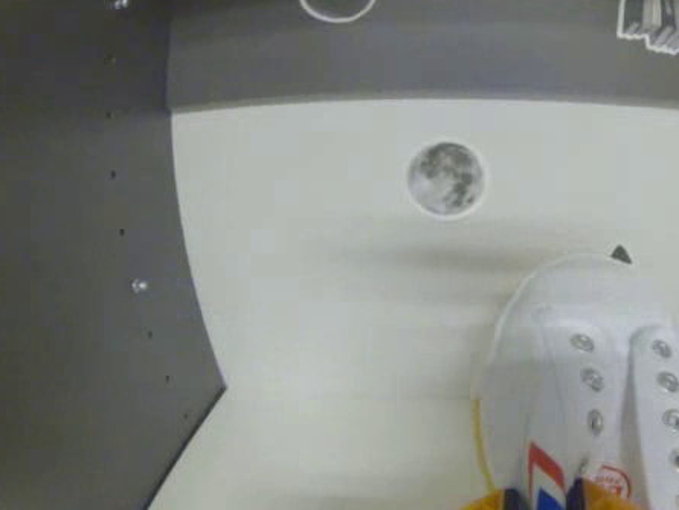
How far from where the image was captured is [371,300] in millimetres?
279

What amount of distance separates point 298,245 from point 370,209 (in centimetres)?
4.9

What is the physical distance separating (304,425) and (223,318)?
91mm

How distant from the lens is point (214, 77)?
0.254 meters

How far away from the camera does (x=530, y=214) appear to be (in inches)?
9.29

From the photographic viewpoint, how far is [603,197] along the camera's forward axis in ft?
0.728

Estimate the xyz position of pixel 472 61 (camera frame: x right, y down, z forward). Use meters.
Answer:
(0.058, -0.108, 0.215)

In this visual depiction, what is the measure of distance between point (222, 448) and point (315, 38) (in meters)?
0.269

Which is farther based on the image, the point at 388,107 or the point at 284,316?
the point at 284,316

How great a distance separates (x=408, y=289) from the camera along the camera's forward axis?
0.887ft

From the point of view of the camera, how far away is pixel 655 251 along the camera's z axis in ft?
0.735

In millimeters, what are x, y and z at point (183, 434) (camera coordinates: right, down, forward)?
(-111, 124, 284)

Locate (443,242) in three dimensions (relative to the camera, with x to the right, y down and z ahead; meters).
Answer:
(0.055, -0.008, 0.254)

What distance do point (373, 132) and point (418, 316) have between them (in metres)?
0.119

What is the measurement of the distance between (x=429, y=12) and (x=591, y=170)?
0.409ft

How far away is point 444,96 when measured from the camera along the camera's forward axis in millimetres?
226

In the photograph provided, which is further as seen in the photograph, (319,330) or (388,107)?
(319,330)

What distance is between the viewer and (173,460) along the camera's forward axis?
10.58 inches

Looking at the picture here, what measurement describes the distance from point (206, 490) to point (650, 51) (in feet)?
1.195

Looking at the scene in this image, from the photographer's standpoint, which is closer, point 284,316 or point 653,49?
point 653,49

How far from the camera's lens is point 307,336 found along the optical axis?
301mm
